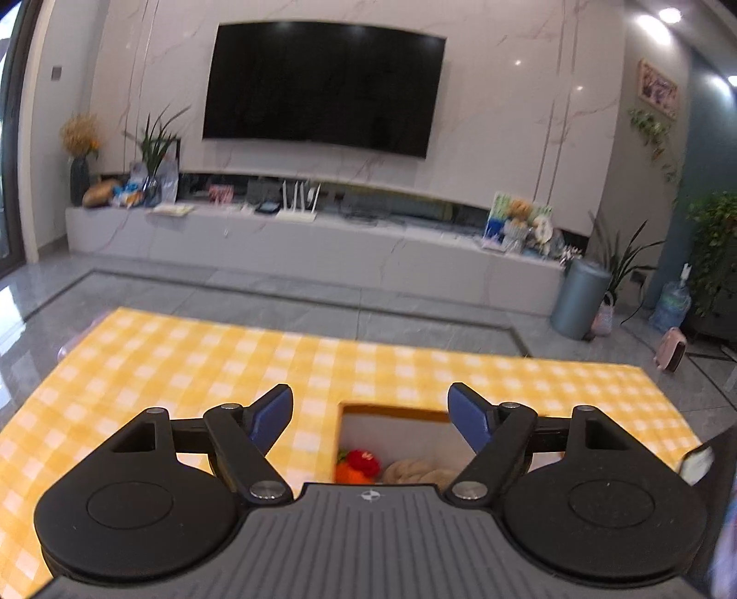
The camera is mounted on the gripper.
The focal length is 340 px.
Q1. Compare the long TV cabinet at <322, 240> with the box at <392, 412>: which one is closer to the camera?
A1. the box

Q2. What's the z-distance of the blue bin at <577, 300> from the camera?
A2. 1.56 m

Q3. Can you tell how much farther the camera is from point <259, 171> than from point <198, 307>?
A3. 0.35 m

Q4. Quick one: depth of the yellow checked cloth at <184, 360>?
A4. 0.46 m

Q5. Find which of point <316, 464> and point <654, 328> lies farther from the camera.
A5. point <654, 328>

